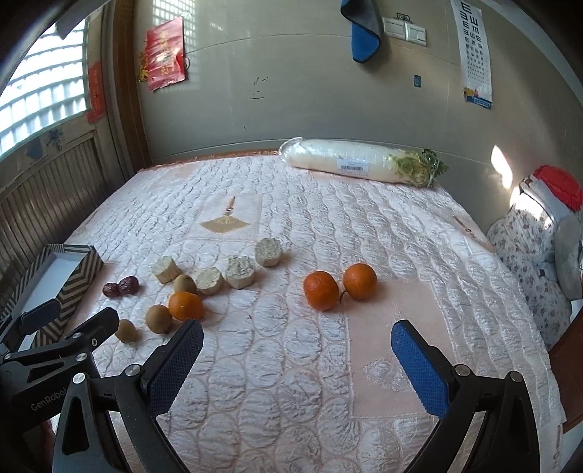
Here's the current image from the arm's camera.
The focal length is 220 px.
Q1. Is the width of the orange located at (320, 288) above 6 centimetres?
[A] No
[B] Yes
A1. [A] No

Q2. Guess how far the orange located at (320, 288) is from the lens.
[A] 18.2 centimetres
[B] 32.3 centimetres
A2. [A] 18.2 centimetres

